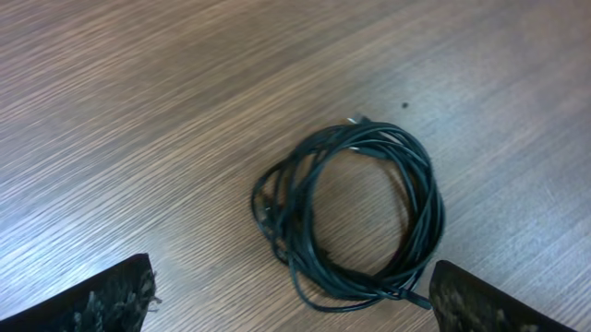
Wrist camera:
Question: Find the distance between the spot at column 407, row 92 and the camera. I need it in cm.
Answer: 24 cm

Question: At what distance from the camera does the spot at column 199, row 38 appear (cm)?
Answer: 21 cm

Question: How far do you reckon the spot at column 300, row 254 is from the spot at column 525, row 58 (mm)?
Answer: 266 mm

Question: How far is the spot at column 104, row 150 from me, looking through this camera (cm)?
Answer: 19 cm

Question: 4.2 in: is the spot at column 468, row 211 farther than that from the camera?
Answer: yes

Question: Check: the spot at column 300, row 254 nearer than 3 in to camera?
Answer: no

